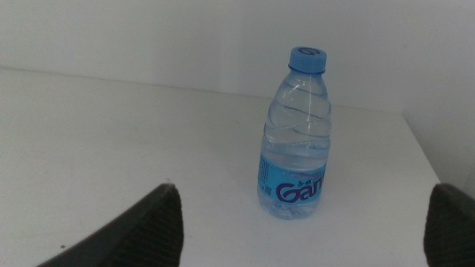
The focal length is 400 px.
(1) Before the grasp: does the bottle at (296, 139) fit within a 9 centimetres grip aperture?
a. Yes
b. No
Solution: a
